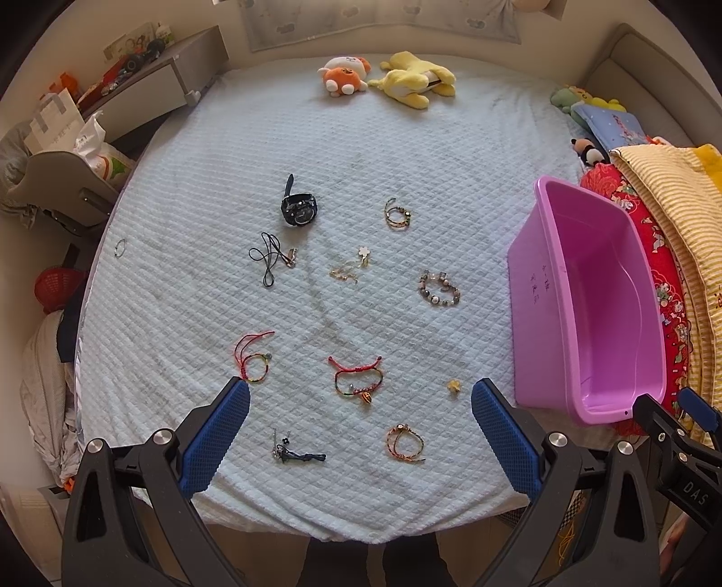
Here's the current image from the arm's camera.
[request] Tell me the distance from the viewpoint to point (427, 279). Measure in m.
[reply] Roughly 0.466 m.
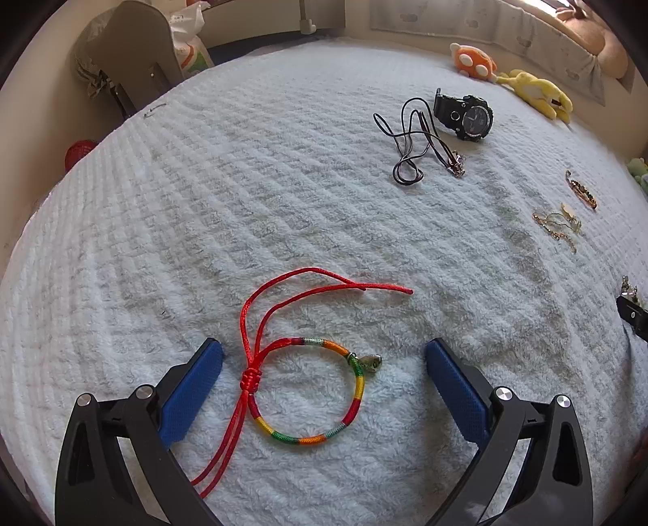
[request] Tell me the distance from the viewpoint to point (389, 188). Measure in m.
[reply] Roughly 0.154 m.
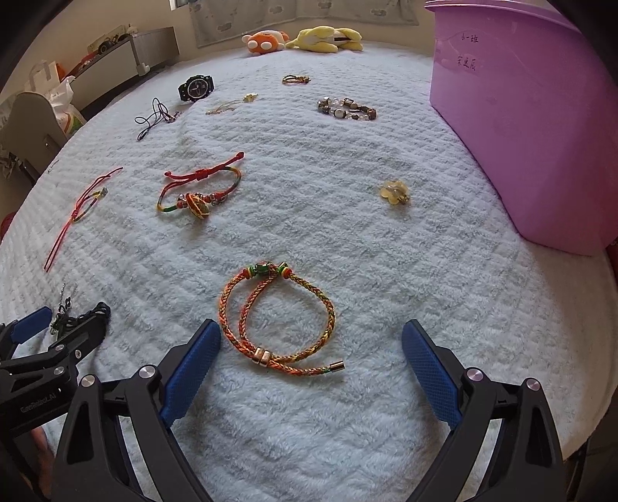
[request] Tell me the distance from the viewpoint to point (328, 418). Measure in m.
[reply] Roughly 0.086 m.
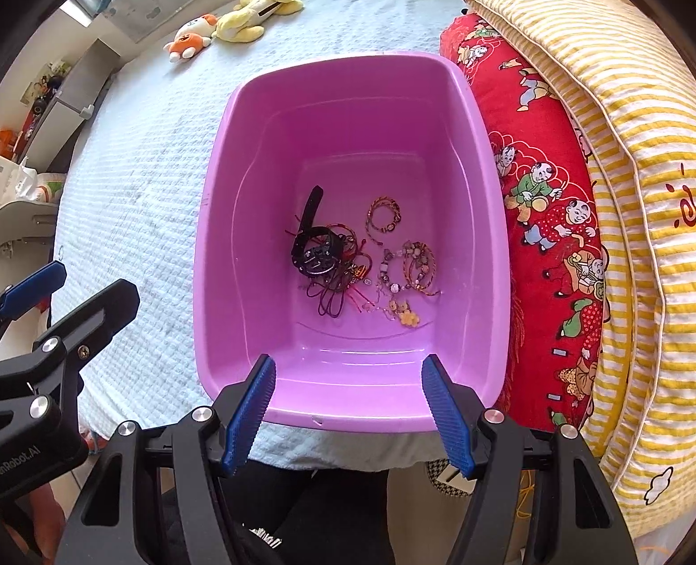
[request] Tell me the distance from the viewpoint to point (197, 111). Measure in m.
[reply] Roughly 0.468 m.
